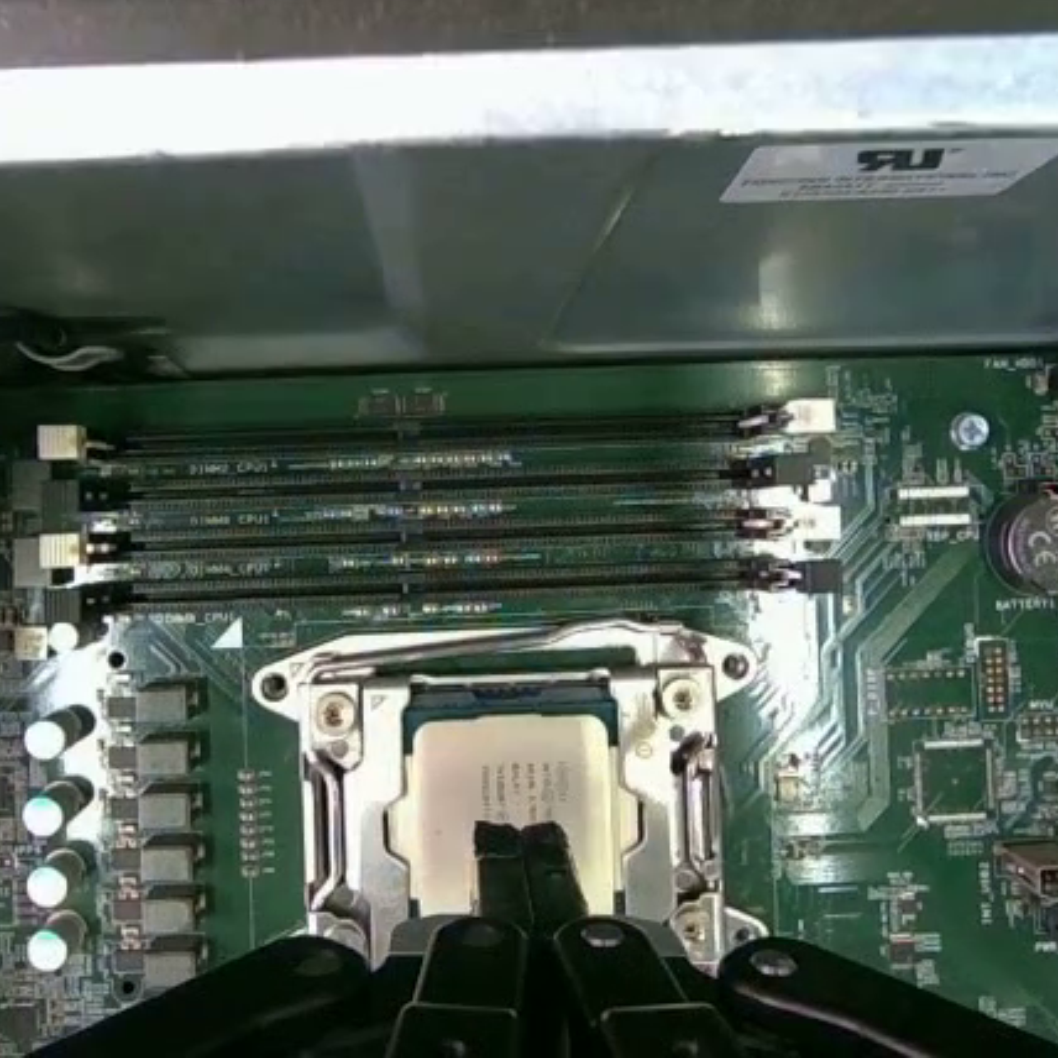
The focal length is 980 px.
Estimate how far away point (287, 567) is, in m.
0.199
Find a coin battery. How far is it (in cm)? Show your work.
Location: (1049, 542)
Edge pixels: (1045, 488), (1045, 594)
Span in the image = 594 - 488 = 106 px
Actual span ≈ 2.2 cm
Distance from the camera = focal length · actual span / span in the image = 980 · 2.2 / 106 = 20.3 cm
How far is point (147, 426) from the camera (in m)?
0.200
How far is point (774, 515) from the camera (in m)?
0.194
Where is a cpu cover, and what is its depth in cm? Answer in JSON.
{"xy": [334, 821], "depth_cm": 19.3}
